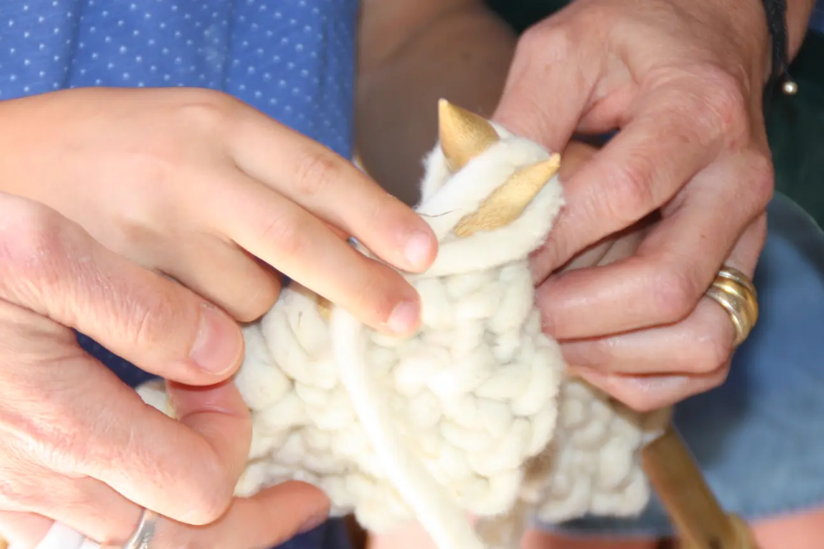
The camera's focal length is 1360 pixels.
the wooden knitting needle @ (704, 523) camera distance: 44.2 cm.
the surface at (637, 428) camera distance: 38.2 cm.
the gold wedding ring @ (736, 300) camera distance: 36.6 cm.
the surface at (18, 174) camera distance: 31.5 cm.
the surface at (263, 142) camera distance: 30.5 cm.
